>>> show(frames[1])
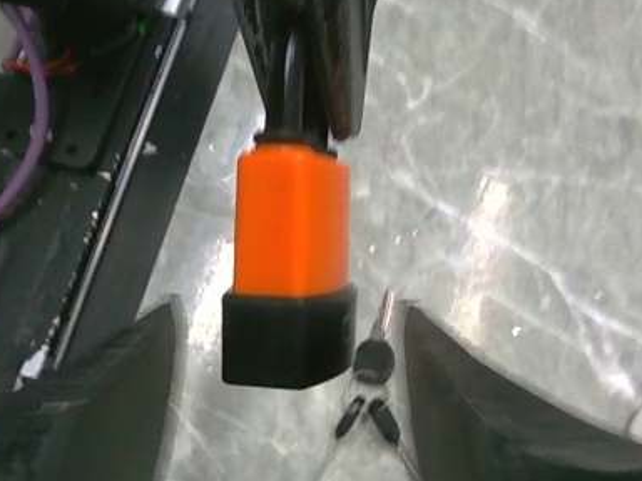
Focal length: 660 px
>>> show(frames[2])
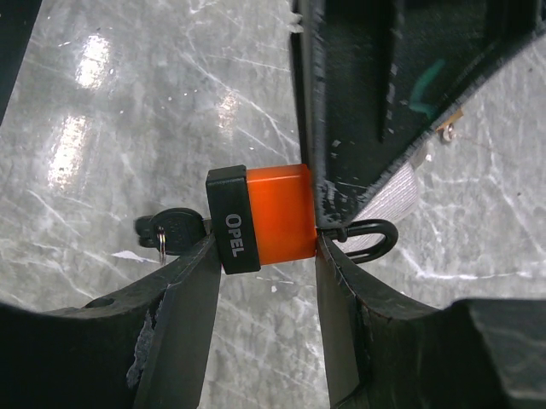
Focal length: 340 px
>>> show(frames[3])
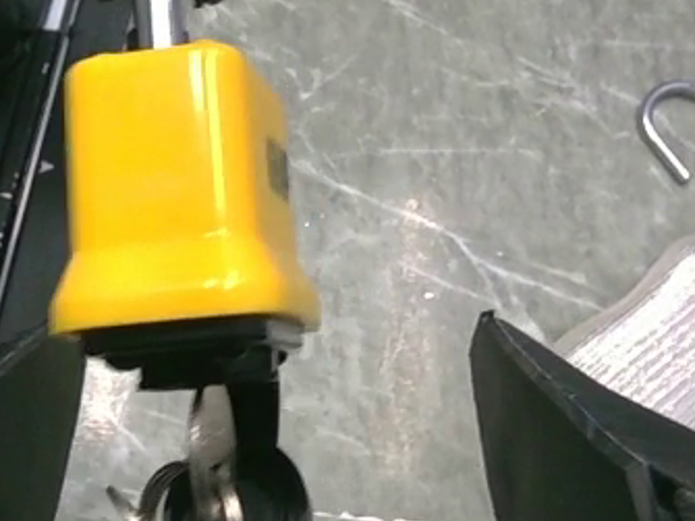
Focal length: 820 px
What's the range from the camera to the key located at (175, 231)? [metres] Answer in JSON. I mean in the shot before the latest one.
{"estimate_m": 0.143}

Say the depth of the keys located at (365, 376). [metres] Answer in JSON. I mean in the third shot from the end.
{"estimate_m": 0.348}

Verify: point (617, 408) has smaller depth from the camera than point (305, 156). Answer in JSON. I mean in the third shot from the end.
{"estimate": false}

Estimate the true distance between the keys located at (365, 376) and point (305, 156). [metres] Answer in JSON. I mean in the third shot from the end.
{"estimate_m": 0.250}

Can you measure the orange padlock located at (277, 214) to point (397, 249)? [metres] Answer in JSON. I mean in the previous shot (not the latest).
{"estimate_m": 0.301}

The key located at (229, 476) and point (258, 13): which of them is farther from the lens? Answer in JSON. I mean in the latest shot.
{"estimate": "point (258, 13)"}

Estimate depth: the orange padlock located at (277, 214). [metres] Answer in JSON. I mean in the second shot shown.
{"estimate_m": 0.133}

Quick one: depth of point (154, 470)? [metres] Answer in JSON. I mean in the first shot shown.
{"estimate_m": 0.130}

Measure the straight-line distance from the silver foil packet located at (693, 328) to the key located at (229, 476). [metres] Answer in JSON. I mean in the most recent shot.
{"estimate_m": 0.410}

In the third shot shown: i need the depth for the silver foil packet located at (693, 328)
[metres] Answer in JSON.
{"estimate_m": 0.456}

